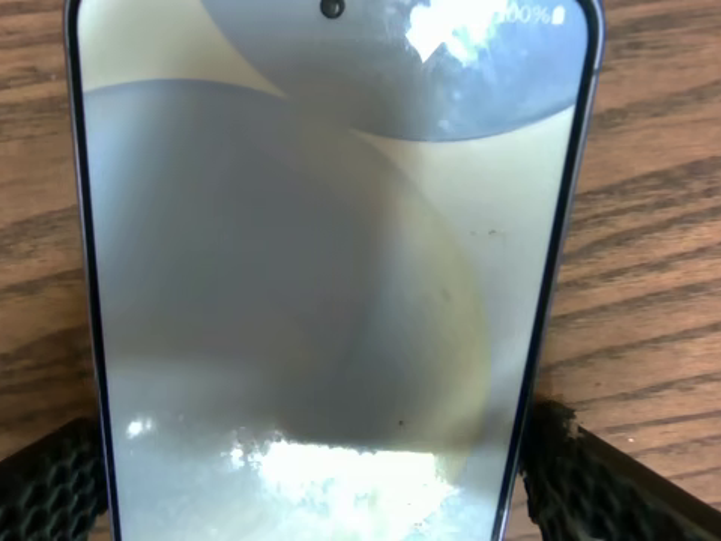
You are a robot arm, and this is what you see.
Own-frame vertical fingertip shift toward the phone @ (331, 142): up
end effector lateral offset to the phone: 0.6 centimetres right
